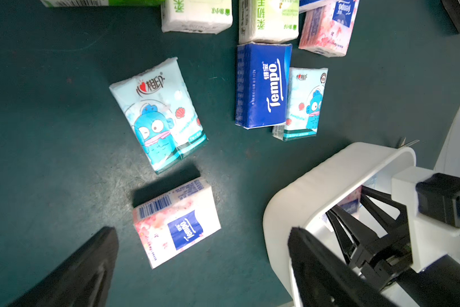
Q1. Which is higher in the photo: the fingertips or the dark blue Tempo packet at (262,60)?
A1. the dark blue Tempo packet at (262,60)

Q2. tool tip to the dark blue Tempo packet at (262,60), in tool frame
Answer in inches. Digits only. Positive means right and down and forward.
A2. [+2.0, -2.6, +4.6]

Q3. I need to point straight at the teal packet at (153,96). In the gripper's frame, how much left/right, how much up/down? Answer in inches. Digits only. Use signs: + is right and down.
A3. [-1.4, -1.9]

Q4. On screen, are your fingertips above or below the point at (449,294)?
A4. above

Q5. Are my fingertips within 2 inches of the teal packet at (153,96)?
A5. no

